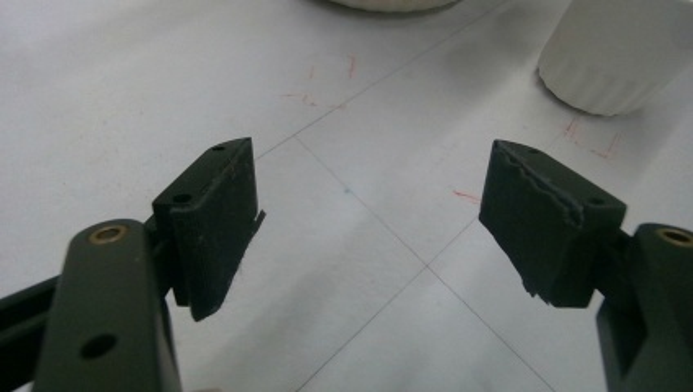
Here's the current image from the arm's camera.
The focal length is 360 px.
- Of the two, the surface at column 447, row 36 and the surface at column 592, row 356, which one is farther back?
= surface at column 447, row 36
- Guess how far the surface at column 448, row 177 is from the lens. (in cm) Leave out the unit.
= 17.7
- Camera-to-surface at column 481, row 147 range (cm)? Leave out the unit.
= 18.7
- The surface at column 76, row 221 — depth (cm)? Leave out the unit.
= 15.5
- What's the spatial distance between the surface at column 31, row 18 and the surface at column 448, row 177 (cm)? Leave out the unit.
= 27.1
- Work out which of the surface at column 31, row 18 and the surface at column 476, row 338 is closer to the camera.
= surface at column 476, row 338
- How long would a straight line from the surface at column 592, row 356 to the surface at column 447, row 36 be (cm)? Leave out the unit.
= 19.3
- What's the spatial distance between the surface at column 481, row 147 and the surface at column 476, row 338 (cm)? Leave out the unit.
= 9.7
